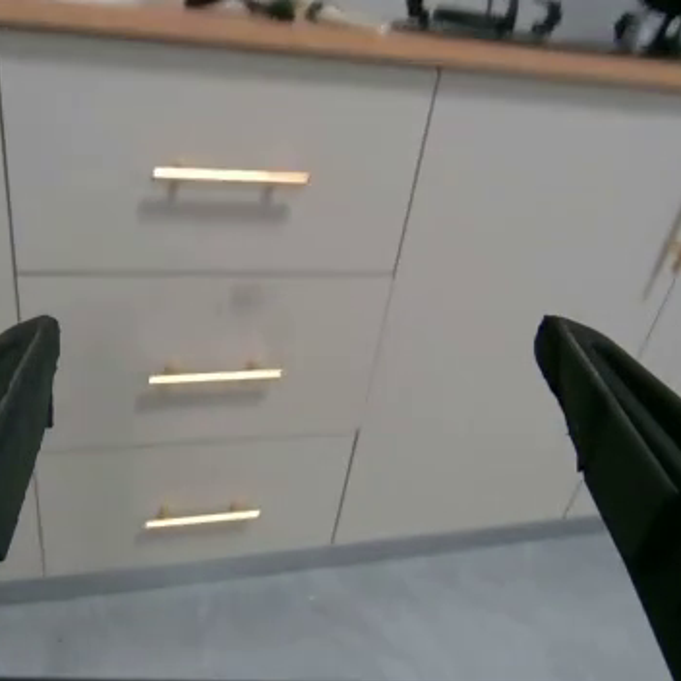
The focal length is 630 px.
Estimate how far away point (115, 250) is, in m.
0.65
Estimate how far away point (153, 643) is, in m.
0.84
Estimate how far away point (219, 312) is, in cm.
71.7
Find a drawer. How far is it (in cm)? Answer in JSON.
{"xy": [122, 107], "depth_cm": 57.7}
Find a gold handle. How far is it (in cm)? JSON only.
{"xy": [238, 513], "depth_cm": 89.4}
